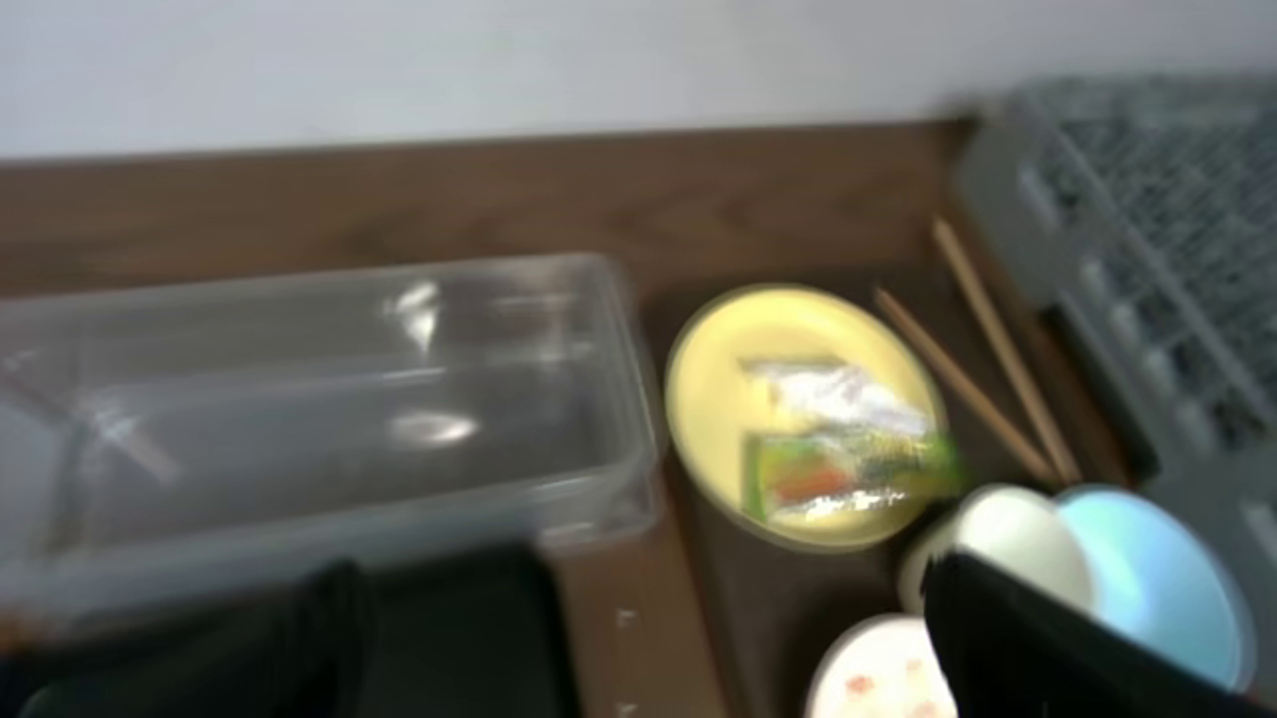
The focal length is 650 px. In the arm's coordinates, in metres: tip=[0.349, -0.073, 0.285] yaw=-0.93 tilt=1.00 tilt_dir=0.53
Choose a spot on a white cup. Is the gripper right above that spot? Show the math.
White cup: pixel (1004, 527)
Where the gripper would land: (549, 697)
Error right in the picture ≈ 0.236 m
Error up in the picture ≈ 0.082 m
Picture right, in the arm's axes = (cos(yaw), sin(yaw)) = (cos(-0.93), sin(-0.93)) = (0.598, -0.802)
Picture up, in the arm's axes = (-sin(yaw), cos(yaw)) = (0.802, 0.598)
Move = error right × picture right + error up × picture up = 0.236 × (0.598, -0.802) + 0.082 × (0.802, 0.598) = (0.207, -0.140) m
New position = tip + move = (0.349, -0.073) + (0.207, -0.140) = (0.556, -0.213) m
Distance to move = √(0.207² + (-0.140)²) = 0.250 m
Lined up (within 0.02 m)? 0.250 ≥ 0.02, so no
